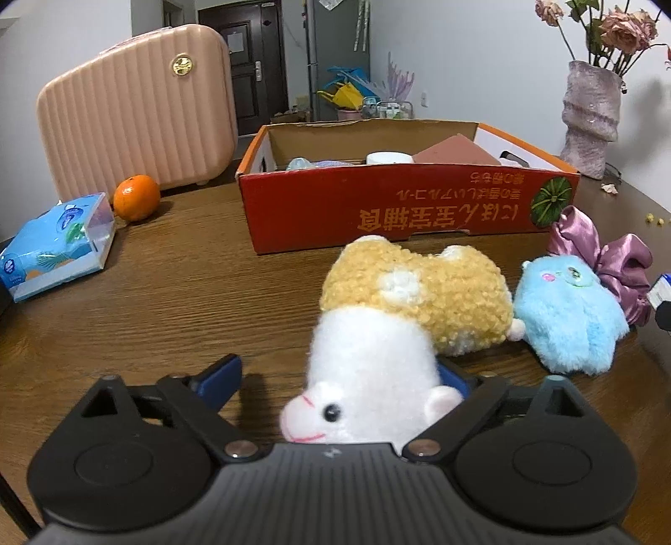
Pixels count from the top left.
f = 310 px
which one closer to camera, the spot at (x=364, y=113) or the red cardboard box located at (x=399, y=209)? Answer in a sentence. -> Pretty sure it's the red cardboard box located at (x=399, y=209).
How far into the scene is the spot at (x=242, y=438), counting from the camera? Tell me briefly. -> Estimated at 64 mm.
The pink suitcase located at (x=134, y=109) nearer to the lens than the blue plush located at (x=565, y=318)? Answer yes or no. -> No.
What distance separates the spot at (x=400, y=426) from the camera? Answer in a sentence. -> The depth is 94 mm.
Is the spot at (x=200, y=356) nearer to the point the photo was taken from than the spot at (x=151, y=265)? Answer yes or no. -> Yes.
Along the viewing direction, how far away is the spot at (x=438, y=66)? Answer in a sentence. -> I'd estimate 1337 mm.
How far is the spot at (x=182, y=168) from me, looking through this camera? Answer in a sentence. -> That's 374 mm.
